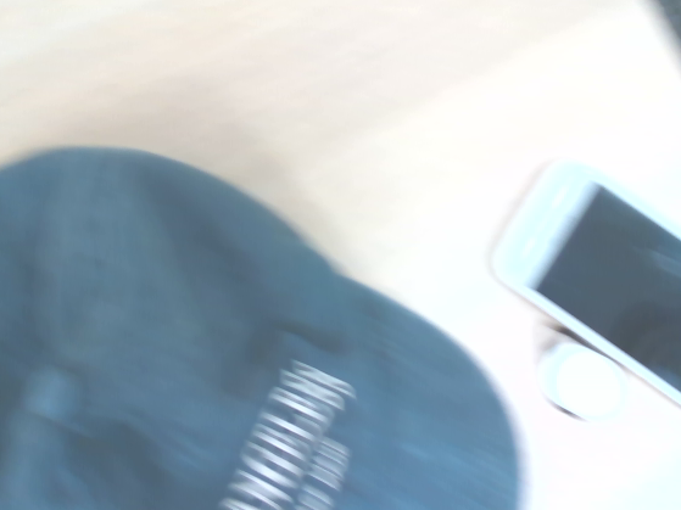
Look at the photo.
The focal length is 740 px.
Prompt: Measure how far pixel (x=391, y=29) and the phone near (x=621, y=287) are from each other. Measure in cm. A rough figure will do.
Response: ~16 cm

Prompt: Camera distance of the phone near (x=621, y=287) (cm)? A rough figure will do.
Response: ~34 cm

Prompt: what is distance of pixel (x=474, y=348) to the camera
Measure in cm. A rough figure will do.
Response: ~35 cm

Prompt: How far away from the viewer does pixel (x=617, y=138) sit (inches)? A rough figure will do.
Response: ~14 in

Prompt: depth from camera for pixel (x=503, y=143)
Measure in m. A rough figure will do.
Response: ~0.35 m

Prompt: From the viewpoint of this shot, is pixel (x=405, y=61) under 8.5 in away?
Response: no

